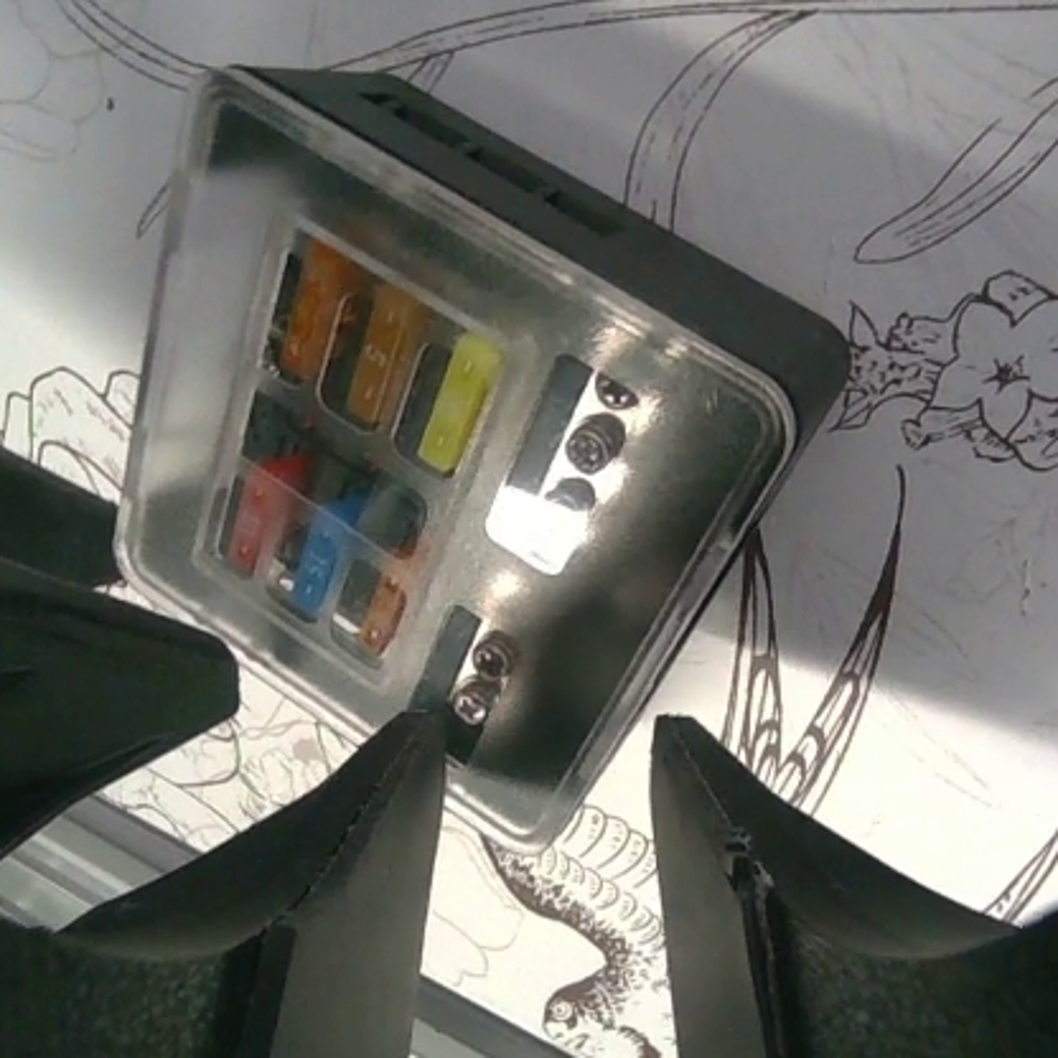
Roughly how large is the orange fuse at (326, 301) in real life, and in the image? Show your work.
Physical span ≈ 1.8 cm
Opposite edges: (306, 380), (339, 252)
Span in the image = √((339 − 306)² + (380 − 252)²) = 132 px
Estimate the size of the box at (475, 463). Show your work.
Physical span ≈ 8.6 cm
Opposite edges: (164, 267), (700, 604)
Span in the image = √((700 − 164)² + (604 − 267)²) = 633 px
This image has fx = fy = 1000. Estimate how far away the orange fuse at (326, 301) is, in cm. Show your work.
Depth = focal length × physical span ÷ span in the image = 1000 × 1.8 ÷ 132 = 13.6 cm
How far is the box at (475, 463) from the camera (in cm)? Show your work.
Depth = focal length × physical span ÷ span in the image = 1000 × 8.6 ÷ 633 = 13.6 cm
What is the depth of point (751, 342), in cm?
11.6
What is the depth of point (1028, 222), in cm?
12.3
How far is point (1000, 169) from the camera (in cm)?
12.2
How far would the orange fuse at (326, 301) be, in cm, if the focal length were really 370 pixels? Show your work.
Depth = focal length × physical span ÷ span in the image = 370 × 1.8 ÷ 132 = 5.0 cm
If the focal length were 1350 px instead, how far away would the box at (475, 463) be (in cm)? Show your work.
Depth = focal length × physical span ÷ span in the image = 1350 × 8.6 ÷ 633 = 18.3 cm
